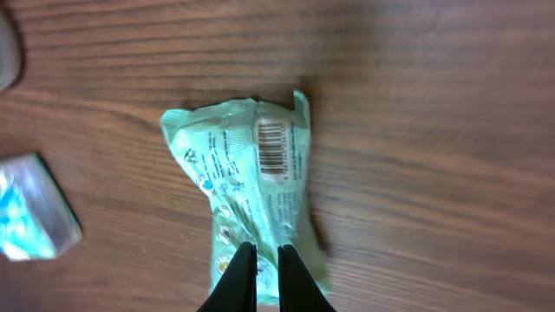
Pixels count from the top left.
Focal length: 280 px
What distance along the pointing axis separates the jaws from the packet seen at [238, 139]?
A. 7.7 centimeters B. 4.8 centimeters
B.
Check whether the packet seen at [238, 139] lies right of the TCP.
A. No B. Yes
A.
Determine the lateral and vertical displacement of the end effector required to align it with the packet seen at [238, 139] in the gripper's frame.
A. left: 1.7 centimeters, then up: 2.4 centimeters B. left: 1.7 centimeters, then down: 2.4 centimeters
A.
